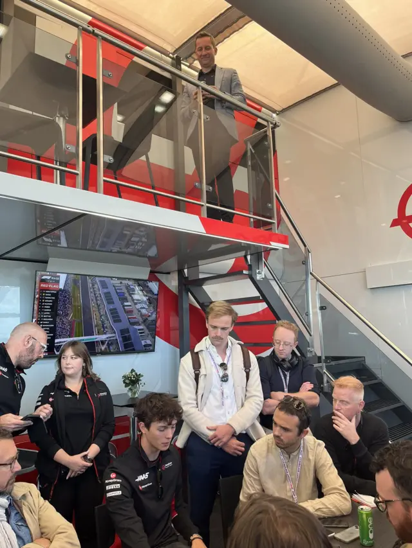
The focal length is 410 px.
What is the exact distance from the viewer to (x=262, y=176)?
3.78 m

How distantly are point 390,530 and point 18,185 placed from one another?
95.5 inches

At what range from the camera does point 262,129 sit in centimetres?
380

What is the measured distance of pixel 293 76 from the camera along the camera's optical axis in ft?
20.7

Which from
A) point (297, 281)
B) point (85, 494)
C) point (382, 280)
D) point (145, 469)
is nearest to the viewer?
point (145, 469)

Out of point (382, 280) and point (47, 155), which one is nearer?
point (47, 155)

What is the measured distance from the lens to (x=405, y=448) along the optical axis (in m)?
1.53

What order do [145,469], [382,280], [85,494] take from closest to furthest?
[145,469] < [85,494] < [382,280]

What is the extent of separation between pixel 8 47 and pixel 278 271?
130 inches

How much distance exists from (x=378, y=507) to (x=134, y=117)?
105 inches

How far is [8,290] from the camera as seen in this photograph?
3.83 metres

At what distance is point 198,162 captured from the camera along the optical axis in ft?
10.7

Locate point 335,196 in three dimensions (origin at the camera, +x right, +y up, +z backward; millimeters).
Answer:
(1996, 1205, -6387)

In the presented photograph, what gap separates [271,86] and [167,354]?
4.57 m

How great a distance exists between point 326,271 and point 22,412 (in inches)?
181

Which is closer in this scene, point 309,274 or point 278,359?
point 278,359

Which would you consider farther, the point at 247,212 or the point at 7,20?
the point at 247,212

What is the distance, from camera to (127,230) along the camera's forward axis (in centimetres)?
299

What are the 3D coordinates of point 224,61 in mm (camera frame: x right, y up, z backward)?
(268, 3116, -6039)

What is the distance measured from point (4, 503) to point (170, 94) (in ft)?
9.02

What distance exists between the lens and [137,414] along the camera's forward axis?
87.4 inches

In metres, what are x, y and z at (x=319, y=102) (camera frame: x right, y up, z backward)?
(1.84, 2.78, -6.68)

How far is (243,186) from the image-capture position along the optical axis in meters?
3.65
